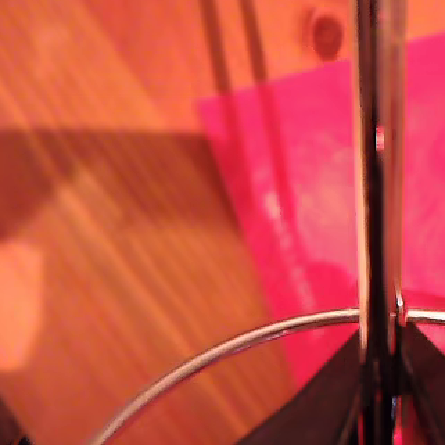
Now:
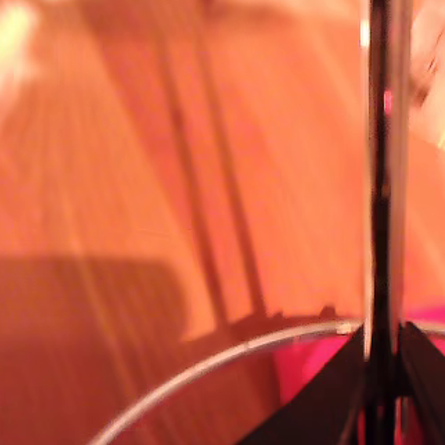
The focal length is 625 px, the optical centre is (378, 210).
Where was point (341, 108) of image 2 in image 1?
out of view
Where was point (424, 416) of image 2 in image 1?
on the gripper
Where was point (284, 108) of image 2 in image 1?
out of view
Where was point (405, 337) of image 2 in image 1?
on the gripper
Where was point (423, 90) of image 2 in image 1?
out of view
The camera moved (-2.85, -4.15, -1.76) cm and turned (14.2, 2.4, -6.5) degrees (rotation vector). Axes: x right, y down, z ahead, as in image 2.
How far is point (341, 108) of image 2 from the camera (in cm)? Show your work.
In image 1: out of view, so can't triangulate
Estimated depth ≈ 28.1 cm
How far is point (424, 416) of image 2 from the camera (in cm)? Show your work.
In image 1: it moves with the camera, so can't triangulate
Estimated depth ≈ 9.4 cm
